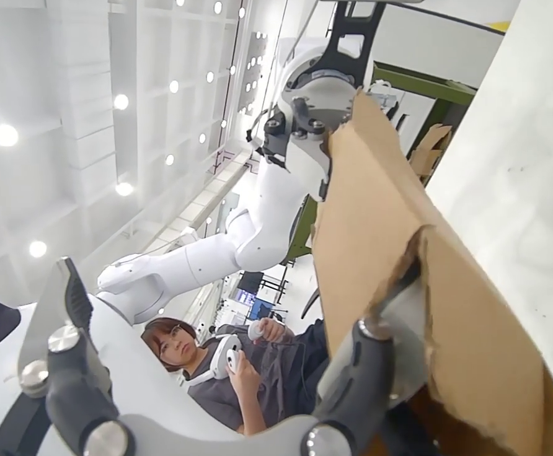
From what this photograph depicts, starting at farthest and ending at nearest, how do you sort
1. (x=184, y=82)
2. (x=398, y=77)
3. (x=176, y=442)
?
(x=184, y=82) > (x=398, y=77) > (x=176, y=442)

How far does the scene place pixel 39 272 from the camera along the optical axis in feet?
13.445

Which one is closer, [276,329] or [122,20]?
[276,329]

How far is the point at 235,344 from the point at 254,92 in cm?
713.1

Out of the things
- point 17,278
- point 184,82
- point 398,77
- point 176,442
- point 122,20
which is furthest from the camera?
point 184,82

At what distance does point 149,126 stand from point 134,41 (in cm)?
139.8

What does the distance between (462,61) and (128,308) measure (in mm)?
1515

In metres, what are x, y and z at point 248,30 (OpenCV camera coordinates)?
(-0.650, -4.513, 6.615)

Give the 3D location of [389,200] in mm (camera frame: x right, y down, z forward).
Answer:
(36, -9, 101)

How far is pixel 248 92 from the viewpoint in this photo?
7.130 metres

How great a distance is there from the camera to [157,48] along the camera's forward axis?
483.8 centimetres

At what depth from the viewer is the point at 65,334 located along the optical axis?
6.9cm

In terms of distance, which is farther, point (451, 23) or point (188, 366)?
point (451, 23)

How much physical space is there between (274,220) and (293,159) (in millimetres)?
278

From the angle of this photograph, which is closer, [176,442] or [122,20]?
[176,442]

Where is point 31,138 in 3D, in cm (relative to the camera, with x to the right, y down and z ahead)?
(-339.1, -127.6, 355.0)

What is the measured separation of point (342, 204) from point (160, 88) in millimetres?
6090

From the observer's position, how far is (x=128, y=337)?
41.9 cm

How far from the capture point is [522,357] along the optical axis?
0.270ft

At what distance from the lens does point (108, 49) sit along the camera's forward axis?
4164mm

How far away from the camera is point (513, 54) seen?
1.324 feet

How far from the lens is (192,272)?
0.532m

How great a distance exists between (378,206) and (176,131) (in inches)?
262.51
